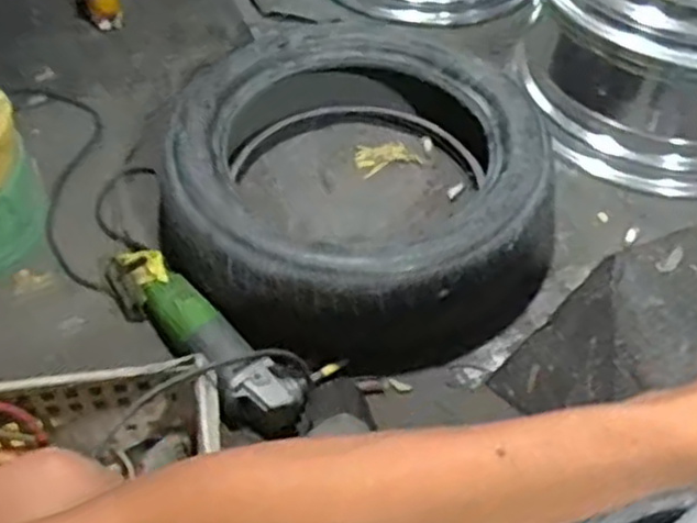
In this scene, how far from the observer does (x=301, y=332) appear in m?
0.976

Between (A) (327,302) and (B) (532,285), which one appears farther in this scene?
(B) (532,285)

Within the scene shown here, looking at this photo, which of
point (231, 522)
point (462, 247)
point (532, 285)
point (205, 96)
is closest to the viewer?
point (231, 522)

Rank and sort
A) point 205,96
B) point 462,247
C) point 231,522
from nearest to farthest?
point 231,522 < point 462,247 < point 205,96

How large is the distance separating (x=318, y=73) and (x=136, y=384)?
1.879 ft

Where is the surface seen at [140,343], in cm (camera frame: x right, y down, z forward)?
(-26.5, 10.3, 106.3)

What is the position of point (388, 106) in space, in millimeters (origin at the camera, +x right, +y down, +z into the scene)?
(63, -245, 1279)

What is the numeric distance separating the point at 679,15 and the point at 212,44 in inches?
34.60

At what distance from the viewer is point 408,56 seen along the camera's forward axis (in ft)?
3.968

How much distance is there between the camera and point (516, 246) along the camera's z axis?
0.986 meters

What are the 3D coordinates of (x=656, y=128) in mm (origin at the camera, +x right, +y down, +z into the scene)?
(459, -199, 1209)

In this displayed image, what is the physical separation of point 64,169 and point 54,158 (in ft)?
0.146

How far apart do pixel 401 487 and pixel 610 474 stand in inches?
3.25

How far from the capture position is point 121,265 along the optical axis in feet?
3.482

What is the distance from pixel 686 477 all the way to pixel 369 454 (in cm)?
12.8

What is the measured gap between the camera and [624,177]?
128.7 cm

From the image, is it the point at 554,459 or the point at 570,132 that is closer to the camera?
the point at 554,459

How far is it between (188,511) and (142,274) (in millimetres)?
735

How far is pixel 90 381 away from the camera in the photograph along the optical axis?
855 mm

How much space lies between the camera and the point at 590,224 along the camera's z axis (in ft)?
3.905

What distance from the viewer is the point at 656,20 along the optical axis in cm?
114.2

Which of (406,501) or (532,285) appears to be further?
(532,285)

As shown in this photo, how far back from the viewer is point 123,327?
3.483 ft
